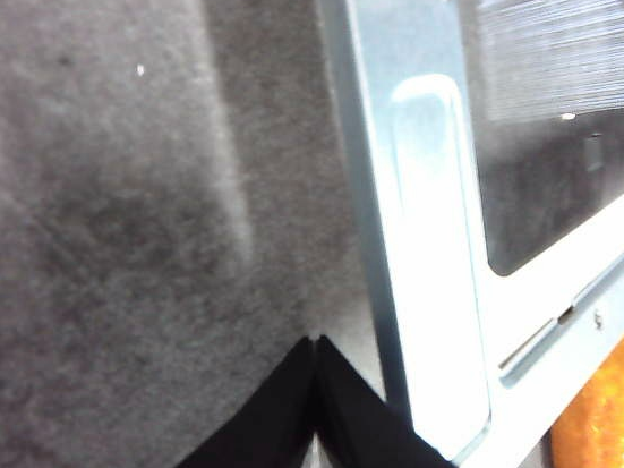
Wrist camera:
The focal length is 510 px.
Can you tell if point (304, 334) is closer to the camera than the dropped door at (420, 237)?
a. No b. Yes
a

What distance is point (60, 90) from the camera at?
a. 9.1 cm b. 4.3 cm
a

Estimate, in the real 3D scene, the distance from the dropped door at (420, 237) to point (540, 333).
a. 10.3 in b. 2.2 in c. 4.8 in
b

